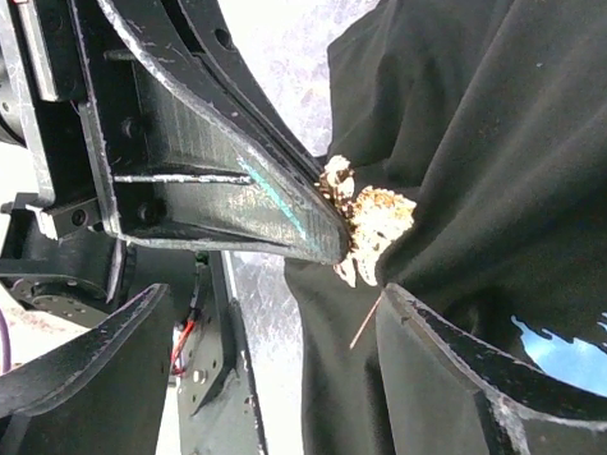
The distance between the lens and the spot at [61, 217] is 181 mm.
The distance between the lens and the spot at [597, 288] is 155 mm.
The distance between the lens and the spot at [0, 430] is 56 mm.
The distance between the lens and the spot at [136, 180] is 181 mm.
The distance between the lens and the spot at [376, 92] is 246 mm.
The distance between the lens and the spot at [260, 258] is 376 mm.
The depth at the spot at [345, 151] is 269 mm.
